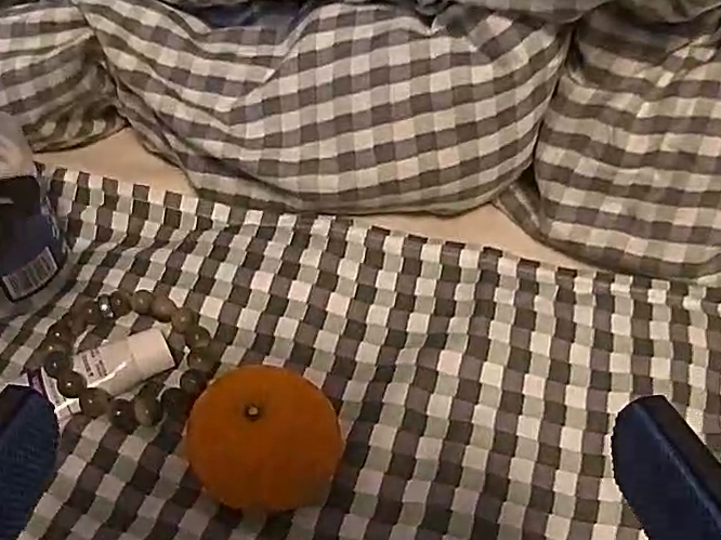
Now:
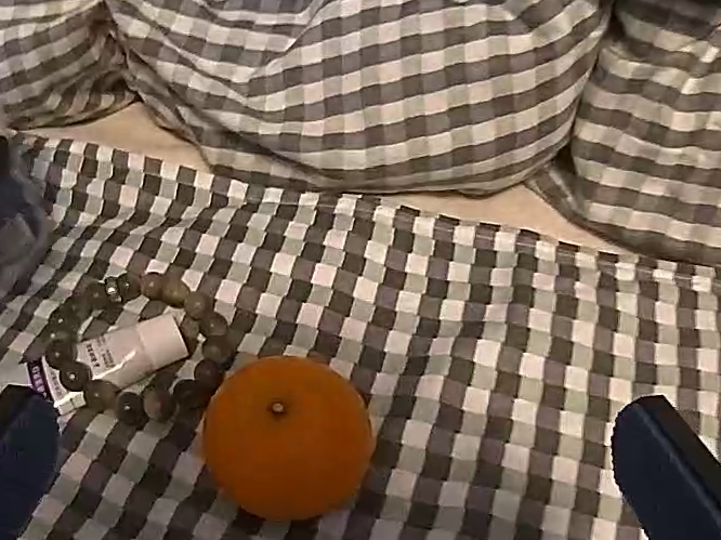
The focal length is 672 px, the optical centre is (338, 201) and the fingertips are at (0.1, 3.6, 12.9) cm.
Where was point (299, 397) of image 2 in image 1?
[272, 402]
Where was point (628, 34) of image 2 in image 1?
[586, 61]
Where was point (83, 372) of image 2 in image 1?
[79, 381]
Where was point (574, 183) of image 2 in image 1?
[537, 202]
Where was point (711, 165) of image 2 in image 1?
[666, 184]
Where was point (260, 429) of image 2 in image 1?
[236, 430]
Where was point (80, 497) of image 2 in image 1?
[76, 494]
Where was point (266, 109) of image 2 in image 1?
[247, 137]
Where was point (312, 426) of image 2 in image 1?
[284, 429]
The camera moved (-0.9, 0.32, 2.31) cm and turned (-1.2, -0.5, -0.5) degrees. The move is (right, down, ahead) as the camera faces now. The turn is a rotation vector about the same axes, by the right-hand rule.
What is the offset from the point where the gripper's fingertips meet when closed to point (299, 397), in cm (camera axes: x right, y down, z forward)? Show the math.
In image 1: (272, 402)
Lens distortion: small
With the camera's turn undone = (272, 402) rotated by (1.2, 0.5, 0.5) degrees = (277, 386)
Shift in x = 277 - 299 = -22 px
Pixels from centre = 277 - 338 = -61 px
Depth = (focal length · move right - pixels from centre · move ahead) / shift = (672 · (-0.9) - (-61) · 2.31) / (-22) = (-604.8 - (-140.91)) / (-22) = -463.89 / (-22) = 21.1 cm
Right of the camera ≈ -1.3 cm
Down from the camera ≈ 6.4 cm
From the fingertips = (right, down, depth) - fingertips = (-1.3, 6.4, 21.1) - (0.1, 3.6, 12.9) = (-1.4, 2.8, 8.2) cm
Is that point where the fingertips would close? no
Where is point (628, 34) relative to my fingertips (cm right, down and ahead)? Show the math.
In image 1: (586, 61)
Lens distortion: too large to triangulate
Depth by eye ≈ 28.1 cm
Right of the camera ≈ 13.3 cm
Down from the camera ≈ -7.7 cm
From the fingertips = (right, down, depth) - fingertips = (13.3, -7.7, 28.1) - (0.1, 3.6, 12.9) = (13.2, -11.3, 15.2) cm
Is that point where the fingertips would close? no
